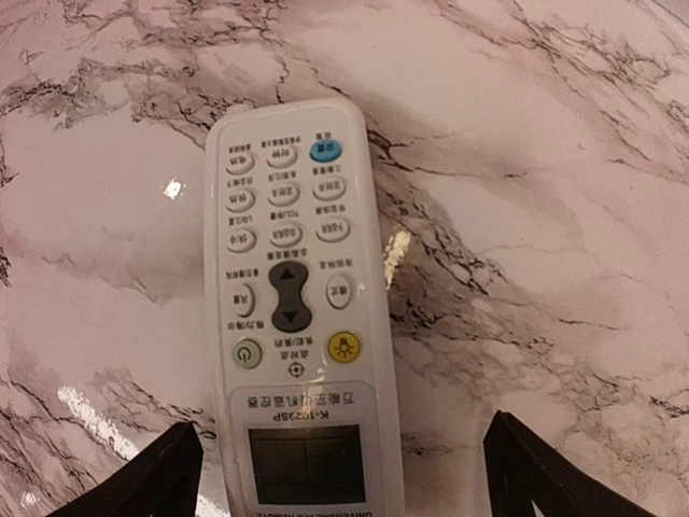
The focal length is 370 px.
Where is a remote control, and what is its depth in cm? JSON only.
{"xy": [307, 419], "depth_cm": 8.7}
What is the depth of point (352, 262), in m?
0.094
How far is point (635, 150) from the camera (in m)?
0.115
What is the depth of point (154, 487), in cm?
6.6
